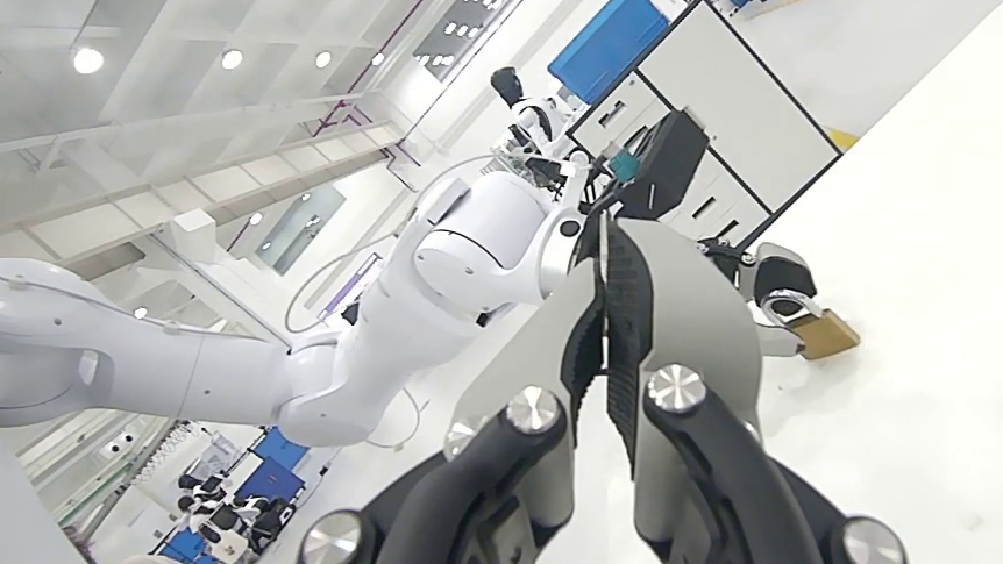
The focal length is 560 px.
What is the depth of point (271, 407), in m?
0.526
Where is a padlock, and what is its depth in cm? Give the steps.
Location: (820, 330)
Edge pixels: (775, 290), (838, 353)
Apparent size = √((838 - 775)² + (353 - 290)²) = 89 px
Physical size ≈ 6.2 cm
Depth = focal length × physical size / apparent size = 560 × 6.2 / 89 = 39.0 cm
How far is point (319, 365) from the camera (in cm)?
52.5
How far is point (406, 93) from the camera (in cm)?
639.8
